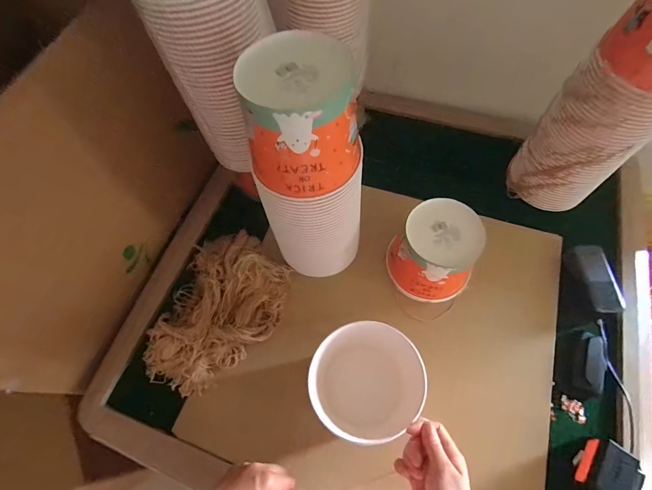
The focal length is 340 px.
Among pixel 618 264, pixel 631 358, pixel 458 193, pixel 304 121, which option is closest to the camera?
pixel 304 121

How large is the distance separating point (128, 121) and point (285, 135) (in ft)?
1.367

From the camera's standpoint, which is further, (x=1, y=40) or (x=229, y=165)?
(x=229, y=165)

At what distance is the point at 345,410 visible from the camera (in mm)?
602

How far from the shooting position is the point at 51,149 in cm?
50.8

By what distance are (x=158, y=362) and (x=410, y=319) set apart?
0.483 m

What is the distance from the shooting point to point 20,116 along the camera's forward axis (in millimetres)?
446

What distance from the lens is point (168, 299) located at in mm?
693

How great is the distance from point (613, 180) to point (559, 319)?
34.4 cm

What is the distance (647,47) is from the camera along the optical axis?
457 mm

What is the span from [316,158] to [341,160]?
4.0 centimetres

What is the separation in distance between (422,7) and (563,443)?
922mm

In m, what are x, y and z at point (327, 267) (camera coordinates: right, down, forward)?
(0.003, 0.044, 0.669)

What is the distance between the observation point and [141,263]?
714 millimetres

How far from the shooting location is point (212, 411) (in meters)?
0.603

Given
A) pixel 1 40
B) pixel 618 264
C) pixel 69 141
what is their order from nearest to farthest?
1. pixel 1 40
2. pixel 69 141
3. pixel 618 264

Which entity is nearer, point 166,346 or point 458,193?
point 166,346

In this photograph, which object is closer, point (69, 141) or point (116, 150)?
point (69, 141)

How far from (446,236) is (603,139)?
29.8 cm

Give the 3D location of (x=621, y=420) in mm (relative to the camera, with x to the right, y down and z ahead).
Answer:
(476, 282, 544)

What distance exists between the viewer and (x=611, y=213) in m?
0.717

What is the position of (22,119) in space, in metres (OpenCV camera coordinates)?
(-0.404, -0.166, 0.450)

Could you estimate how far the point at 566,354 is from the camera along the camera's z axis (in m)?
0.612
